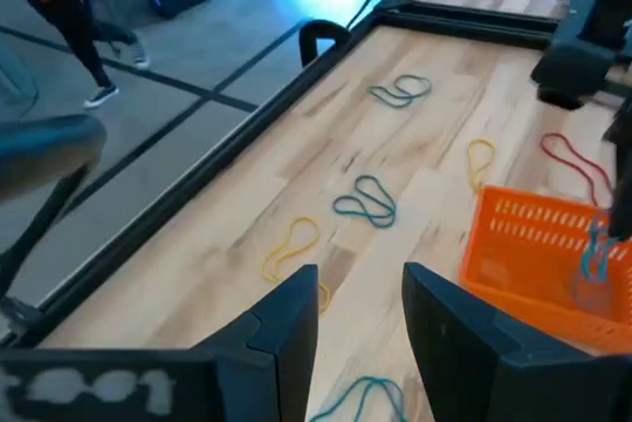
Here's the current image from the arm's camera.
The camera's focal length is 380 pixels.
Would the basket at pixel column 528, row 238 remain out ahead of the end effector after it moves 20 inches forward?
nope
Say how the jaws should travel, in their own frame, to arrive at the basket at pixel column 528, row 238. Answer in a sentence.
The gripper should go 7.3 inches to the right, 3.7 inches down and 9.7 inches forward.
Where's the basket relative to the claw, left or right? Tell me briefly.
Right, no doubt.
